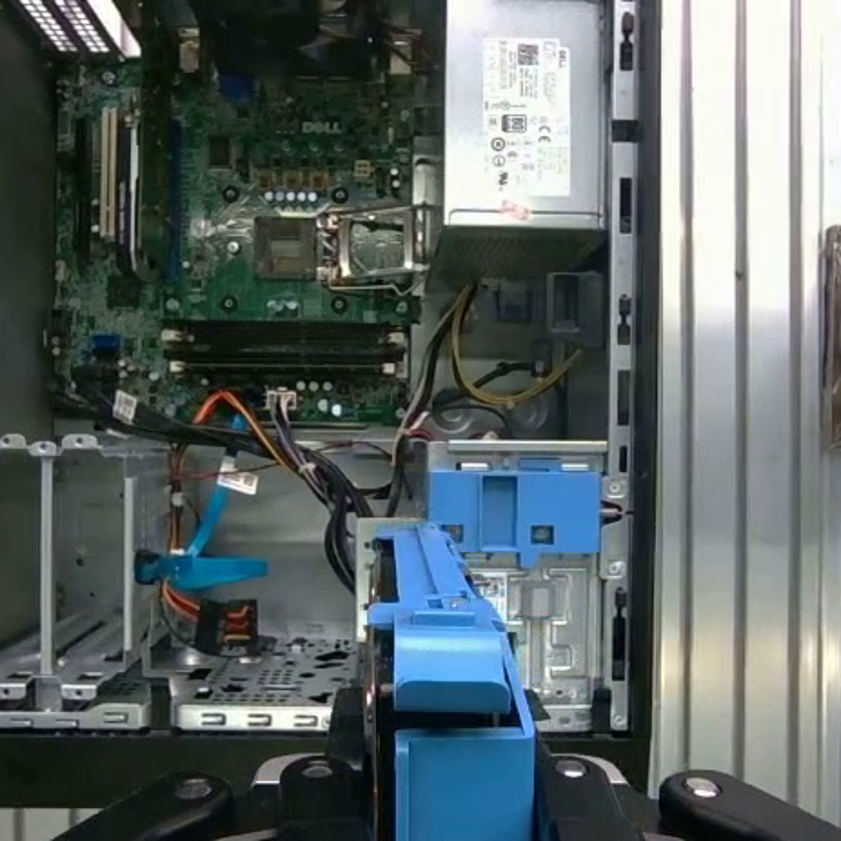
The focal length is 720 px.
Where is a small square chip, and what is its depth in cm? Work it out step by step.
Pixel: (286, 240)
Edge pixels: (255, 248), (315, 248)
Size in pixels = 315 - 255 = 60 px
Actual size ≈ 4.1 cm
Depth = focal length · actual size / size in pixels = 720 · 4.1 / 60 = 49.2 cm
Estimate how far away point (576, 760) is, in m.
0.119
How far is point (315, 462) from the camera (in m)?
0.441
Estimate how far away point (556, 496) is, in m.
0.341
